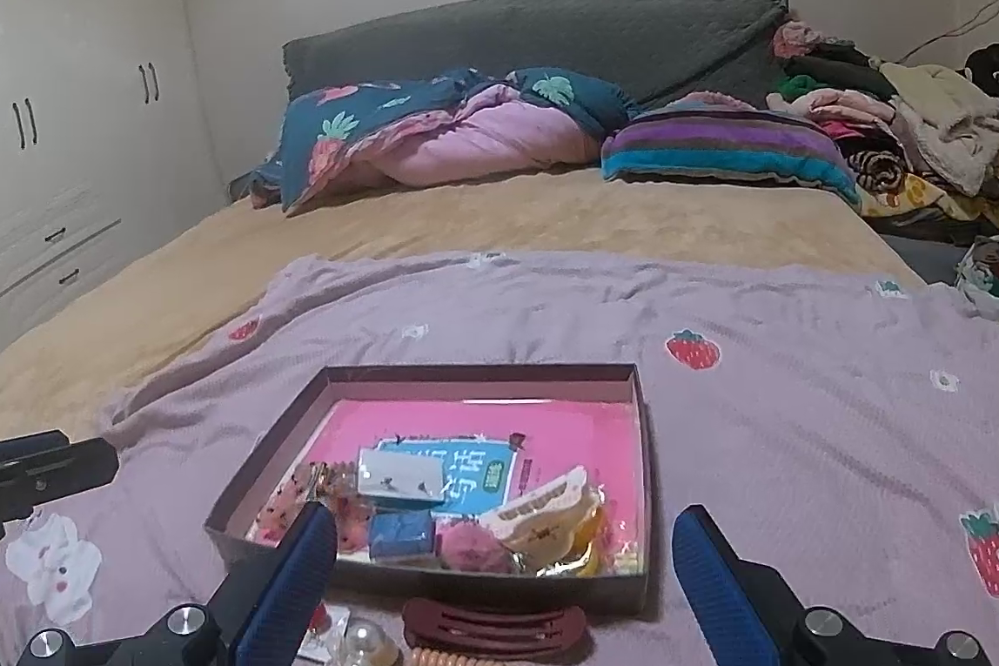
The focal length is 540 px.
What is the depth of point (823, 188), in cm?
104.1
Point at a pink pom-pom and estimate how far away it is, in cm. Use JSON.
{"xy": [471, 546], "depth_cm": 30.8}
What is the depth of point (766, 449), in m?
0.382
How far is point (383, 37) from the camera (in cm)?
193.1
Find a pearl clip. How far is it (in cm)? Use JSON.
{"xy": [364, 657], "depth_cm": 26.0}
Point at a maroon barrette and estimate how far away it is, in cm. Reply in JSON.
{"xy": [494, 622], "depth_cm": 28.9}
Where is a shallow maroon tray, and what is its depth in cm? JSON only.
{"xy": [645, 450], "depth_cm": 36.7}
